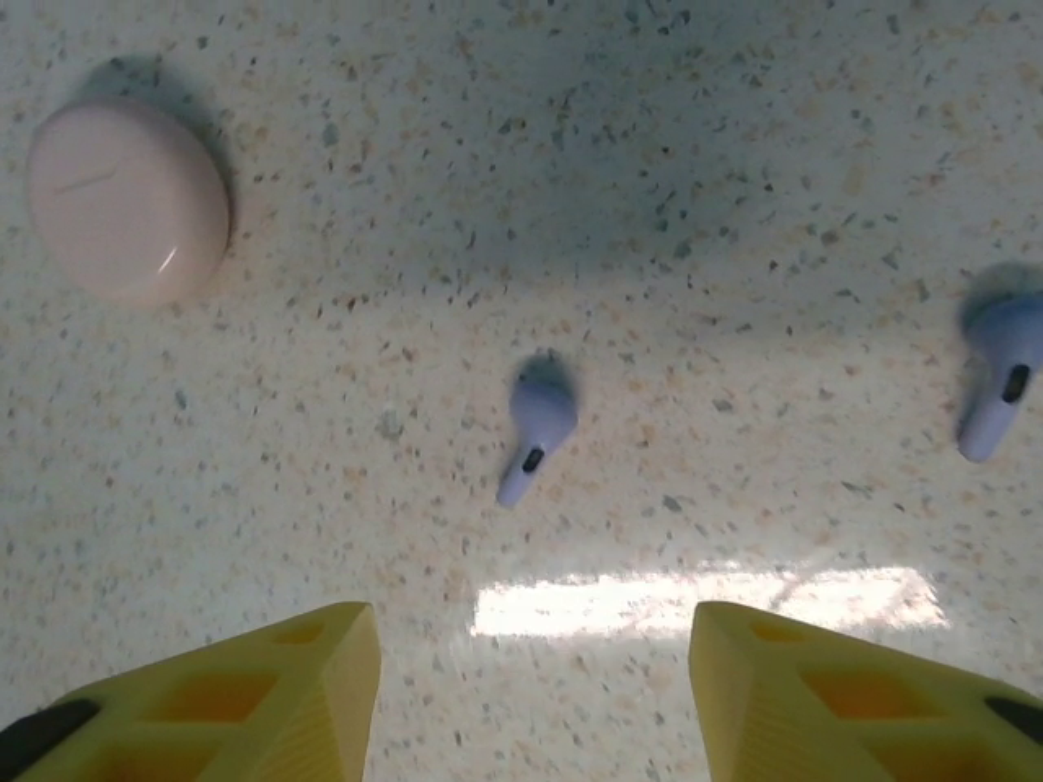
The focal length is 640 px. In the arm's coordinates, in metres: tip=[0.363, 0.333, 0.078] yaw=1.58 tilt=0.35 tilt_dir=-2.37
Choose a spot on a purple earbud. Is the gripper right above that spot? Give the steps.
Purple earbud: at (1004, 333)
Where the gripper would land: (597, 487)
Offset right in the image ≈ 0.075 m
Offset up in the image ≈ 0.039 m
Image right, in the arm's axes = (cos(yaw), sin(yaw)) = (cos(1.58), sin(1.58)) = (-0.009, 1.000)
Image up, in the arm's axes = (-sin(yaw), cos(yaw)) = (-1.000, -0.009)
Move = offset right · image right + offset up · image up = 0.075 · (-0.009, 1.000) + 0.039 · (-1.000, -0.009) = (-0.040, 0.075) m
Goal = tip + move = (0.363, 0.333) + (-0.040, 0.075) = (0.323, 0.408) m
Length of the move = √((-0.040)² + 0.075²) = 0.085 m
Lined up (within 0.02 m)? 0.085 ≥ 0.02, so no
